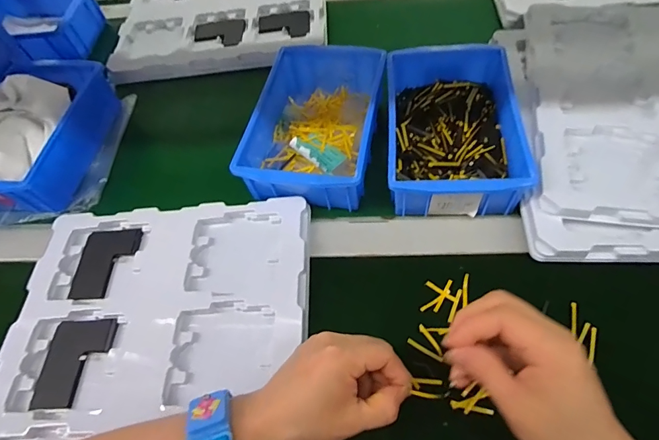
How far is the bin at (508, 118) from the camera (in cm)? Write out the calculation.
Edges: (462, 44), (462, 215)
Physical span: about 18.6 cm
Span in the image = 215 - 44 = 171 px
Focal length: about 390 px
Depth = focal length * physical span / span in the image = 390 * 18.6 / 171 = 42.4 cm
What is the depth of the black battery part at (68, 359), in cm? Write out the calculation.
Edges: (115, 319), (30, 410)
Physical span: about 11.3 cm
Span in the image = sqrt((115 - 30)^2 + (410 - 319)^2) = 125 px
Depth = focal length * physical span / span in the image = 390 * 11.3 / 125 = 35.3 cm
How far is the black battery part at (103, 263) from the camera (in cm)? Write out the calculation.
Edges: (124, 228), (73, 300)
Physical span: about 9.2 cm
Span in the image = sqrt((124 - 73)^2 + (300 - 228)^2) = 88 px
Depth = focal length * physical span / span in the image = 390 * 9.2 / 88 = 40.8 cm
